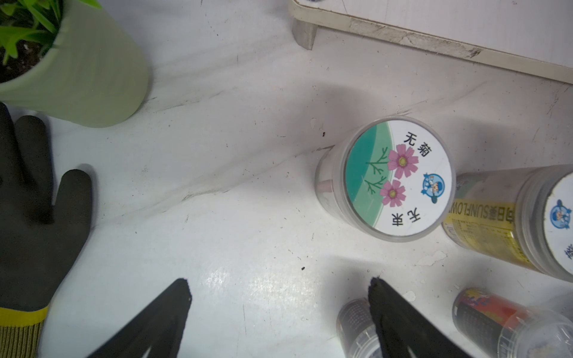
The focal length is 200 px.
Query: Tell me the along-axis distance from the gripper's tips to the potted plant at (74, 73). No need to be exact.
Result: About 94 mm.
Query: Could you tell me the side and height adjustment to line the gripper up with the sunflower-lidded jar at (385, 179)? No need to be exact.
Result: 71 mm right and 24 mm up should do it.
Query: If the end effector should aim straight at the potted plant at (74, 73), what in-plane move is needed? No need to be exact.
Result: You'd go 146 mm left and 85 mm up.
